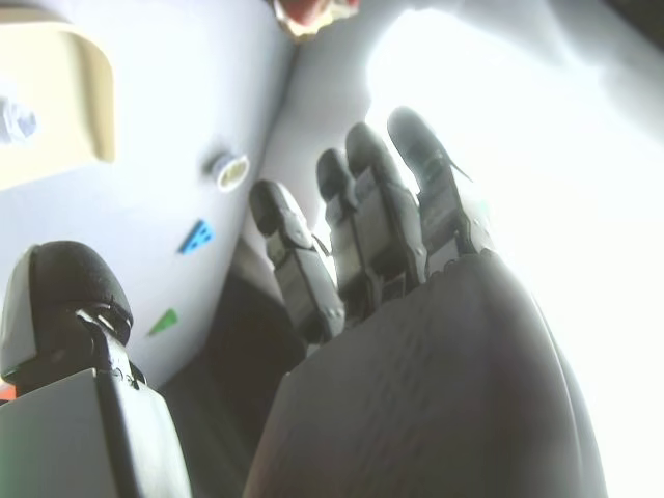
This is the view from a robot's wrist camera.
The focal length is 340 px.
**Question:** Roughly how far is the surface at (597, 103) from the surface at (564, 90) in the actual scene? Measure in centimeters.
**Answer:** 2.8 cm.

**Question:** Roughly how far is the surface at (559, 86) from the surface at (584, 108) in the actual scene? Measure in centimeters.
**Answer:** 2.8 cm.

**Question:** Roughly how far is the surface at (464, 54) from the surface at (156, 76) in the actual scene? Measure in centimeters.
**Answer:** 25.3 cm.

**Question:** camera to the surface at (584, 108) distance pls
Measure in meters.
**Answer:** 0.284 m.

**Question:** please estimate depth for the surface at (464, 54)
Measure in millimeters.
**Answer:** 297 mm.

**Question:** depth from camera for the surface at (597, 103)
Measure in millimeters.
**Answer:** 279 mm.

